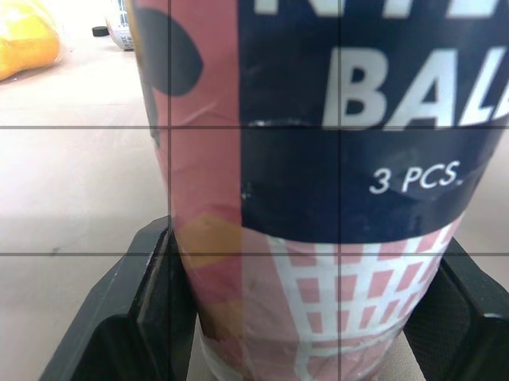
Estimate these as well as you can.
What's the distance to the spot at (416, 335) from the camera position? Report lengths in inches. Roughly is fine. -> 3
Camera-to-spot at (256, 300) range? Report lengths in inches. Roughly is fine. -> 2
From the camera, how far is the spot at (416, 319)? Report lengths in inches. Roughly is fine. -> 3
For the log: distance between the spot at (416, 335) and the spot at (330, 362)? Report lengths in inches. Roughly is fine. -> 1
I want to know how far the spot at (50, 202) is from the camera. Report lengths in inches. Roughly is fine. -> 5
